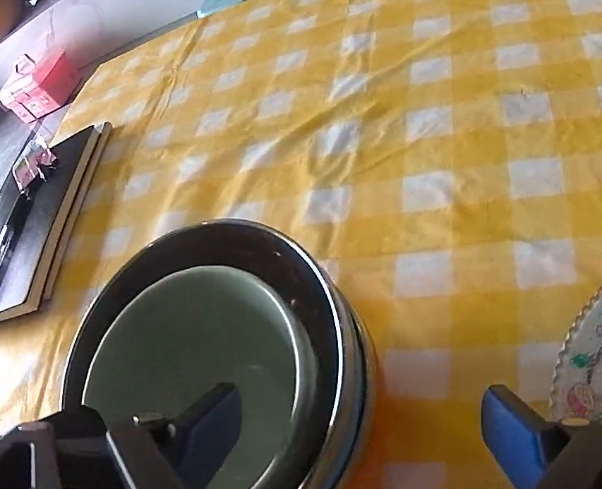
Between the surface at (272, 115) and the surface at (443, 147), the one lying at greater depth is the surface at (272, 115).
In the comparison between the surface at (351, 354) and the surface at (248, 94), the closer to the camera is the surface at (351, 354).
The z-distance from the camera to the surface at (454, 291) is 0.255 m.
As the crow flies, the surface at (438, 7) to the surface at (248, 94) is 0.176 m.
